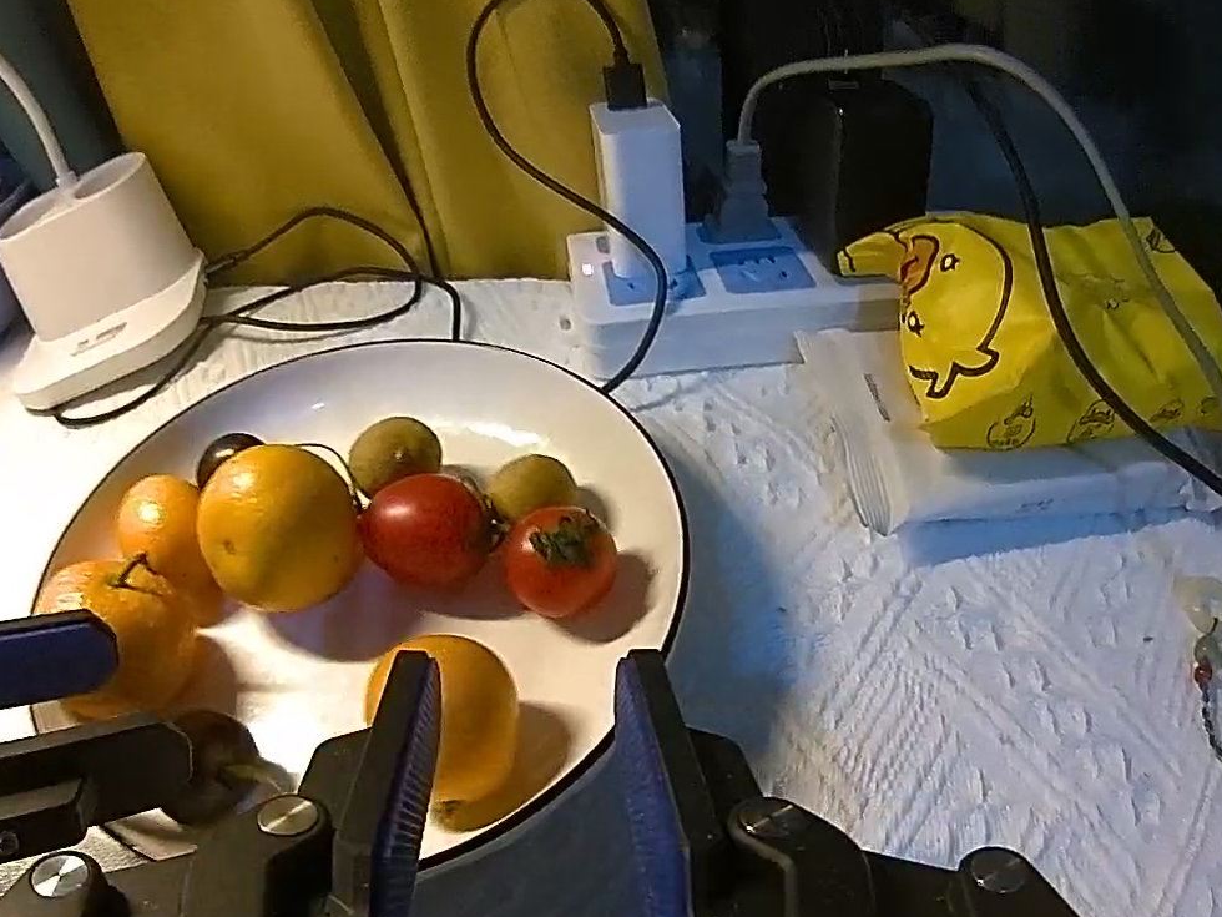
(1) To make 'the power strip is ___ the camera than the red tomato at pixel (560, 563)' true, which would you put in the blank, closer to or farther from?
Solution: farther from
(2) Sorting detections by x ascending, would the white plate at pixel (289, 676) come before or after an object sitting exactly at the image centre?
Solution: before
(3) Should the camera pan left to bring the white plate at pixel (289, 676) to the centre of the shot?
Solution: yes
